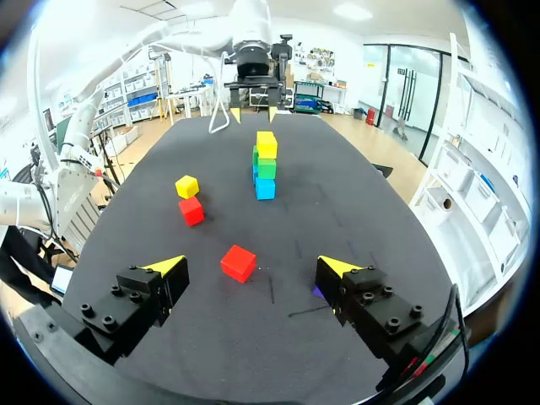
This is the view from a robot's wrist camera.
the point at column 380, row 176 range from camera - 0.38 m
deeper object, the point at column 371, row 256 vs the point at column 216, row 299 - The point at column 371, row 256
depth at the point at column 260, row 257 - 0.23 m
